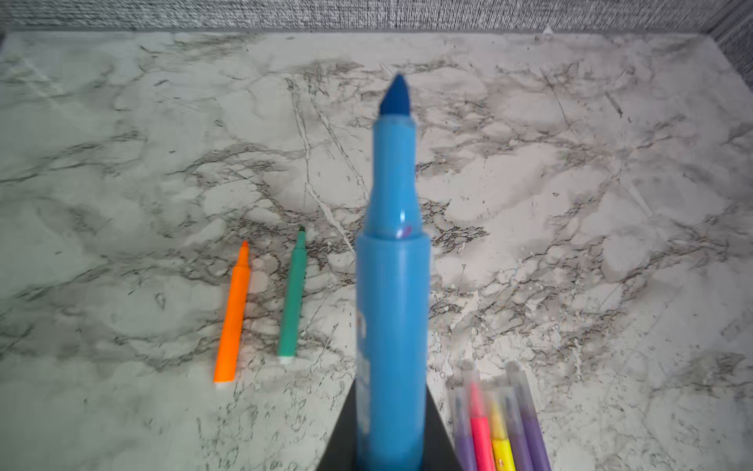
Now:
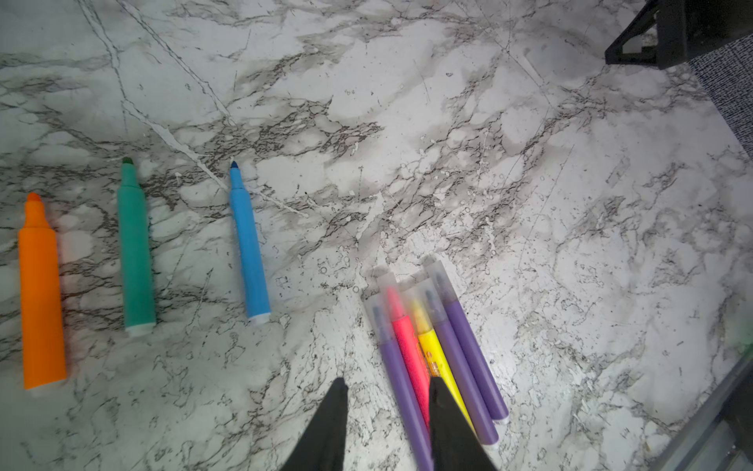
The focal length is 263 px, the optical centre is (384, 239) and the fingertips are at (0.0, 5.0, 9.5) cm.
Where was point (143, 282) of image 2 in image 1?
[294, 324]
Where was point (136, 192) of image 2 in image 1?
[303, 253]
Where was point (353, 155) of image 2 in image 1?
[459, 253]
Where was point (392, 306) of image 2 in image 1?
[473, 402]
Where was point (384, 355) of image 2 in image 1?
[459, 448]
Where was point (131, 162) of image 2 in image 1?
[304, 229]
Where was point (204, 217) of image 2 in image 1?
[340, 281]
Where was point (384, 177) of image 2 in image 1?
[482, 277]
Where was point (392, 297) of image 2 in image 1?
[474, 393]
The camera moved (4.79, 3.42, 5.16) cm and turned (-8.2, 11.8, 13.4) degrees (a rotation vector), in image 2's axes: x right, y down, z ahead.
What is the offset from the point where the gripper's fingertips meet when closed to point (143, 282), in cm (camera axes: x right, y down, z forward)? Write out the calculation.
Same point in image 1: (294, 324)
Lens distortion: small
Without the rotation = (294, 324) rotated by (8.2, -11.8, -13.4) degrees = (254, 315)
Shift in x = 254 - 143 = 111 px
Pixels from centre = 254 - 384 = -130 px
Depth = (focal length · move right - pixels from centre · move ahead) / shift = (263 · 4.79 - (-130) · 5.16) / 111 = (1259.77 - (-670.8)) / 111 = 1930.57 / 111 = 17.4 cm
Right of the camera ≈ -16.1 cm
Down from the camera ≈ 2.7 cm
Offset = (right, down, depth) - fingertips = (-16.1, 2.7, 17.4) - (0.0, 5.0, 9.5) = (-16.1, -2.3, 7.9) cm
Would the fingertips close on that exact spot? no
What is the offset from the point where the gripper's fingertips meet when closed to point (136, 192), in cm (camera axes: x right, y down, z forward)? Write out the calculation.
Same point in image 1: (303, 253)
Lens distortion: small
Without the rotation = (303, 253) rotated by (8.2, -11.8, -13.4) degrees = (241, 242)
Shift in x = 241 - 136 = 105 px
Pixels from centre = 241 - 384 = -143 px
Depth = (focal length · move right - pixels from centre · move ahead) / shift = (263 · 4.79 - (-143) · 5.16) / 105 = (1259.77 - (-737.88)) / 105 = 1997.65 / 105 = 19.0 cm
Right of the camera ≈ -18.0 cm
Down from the camera ≈ -3.2 cm
Offset = (right, down, depth) - fingertips = (-18.0, -3.2, 19.0) - (0.0, 5.0, 9.5) = (-18.0, -8.2, 9.5) cm
Would the fingertips close on that exact spot? no
